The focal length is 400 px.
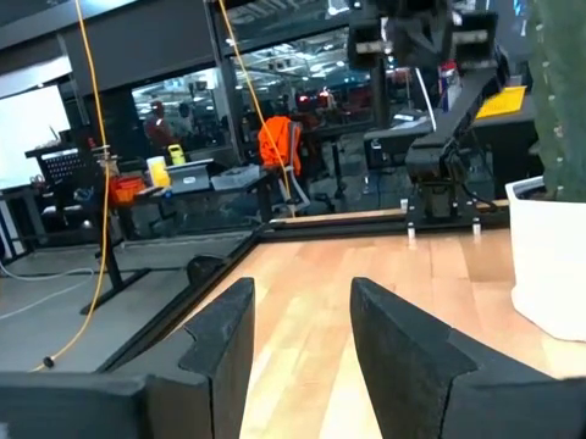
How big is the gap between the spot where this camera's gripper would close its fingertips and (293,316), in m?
0.437

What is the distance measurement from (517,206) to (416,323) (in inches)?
15.23

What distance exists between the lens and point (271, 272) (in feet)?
2.274

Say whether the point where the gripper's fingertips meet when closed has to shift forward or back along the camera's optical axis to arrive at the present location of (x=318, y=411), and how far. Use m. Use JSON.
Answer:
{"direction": "forward", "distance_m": 0.249}

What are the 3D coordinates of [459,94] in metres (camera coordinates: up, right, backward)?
(0.241, 0.320, -0.786)

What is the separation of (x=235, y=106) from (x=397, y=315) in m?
2.813

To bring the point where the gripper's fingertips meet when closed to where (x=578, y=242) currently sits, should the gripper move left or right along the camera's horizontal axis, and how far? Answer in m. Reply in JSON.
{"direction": "right", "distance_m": 0.255}

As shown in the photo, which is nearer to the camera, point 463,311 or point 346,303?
point 463,311

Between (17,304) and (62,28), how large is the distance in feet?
7.139

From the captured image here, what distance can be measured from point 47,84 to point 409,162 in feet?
10.040

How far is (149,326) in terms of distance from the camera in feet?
1.716

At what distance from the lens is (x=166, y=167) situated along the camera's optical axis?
2499 mm

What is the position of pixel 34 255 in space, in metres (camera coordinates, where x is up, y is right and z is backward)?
(-0.388, -2.784, -4.038)

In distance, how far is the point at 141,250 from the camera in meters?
3.793

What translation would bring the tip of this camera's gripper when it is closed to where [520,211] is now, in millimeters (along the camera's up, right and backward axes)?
(28, 222, -296)

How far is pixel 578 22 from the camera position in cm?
36.3

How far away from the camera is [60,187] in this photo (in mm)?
2467

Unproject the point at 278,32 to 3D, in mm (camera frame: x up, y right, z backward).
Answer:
(1389, -109, -2930)

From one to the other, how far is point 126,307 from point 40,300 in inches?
37.43

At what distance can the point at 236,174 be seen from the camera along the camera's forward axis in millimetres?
2376

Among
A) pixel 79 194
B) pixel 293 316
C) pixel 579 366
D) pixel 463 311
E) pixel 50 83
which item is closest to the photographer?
pixel 579 366

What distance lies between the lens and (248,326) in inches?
3.44

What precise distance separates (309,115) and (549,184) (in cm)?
275.2

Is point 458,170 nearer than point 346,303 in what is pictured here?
No

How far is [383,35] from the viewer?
0.568 metres

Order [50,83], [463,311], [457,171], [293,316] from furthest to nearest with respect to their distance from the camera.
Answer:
[50,83] → [457,171] → [293,316] → [463,311]

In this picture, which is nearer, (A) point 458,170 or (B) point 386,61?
(B) point 386,61
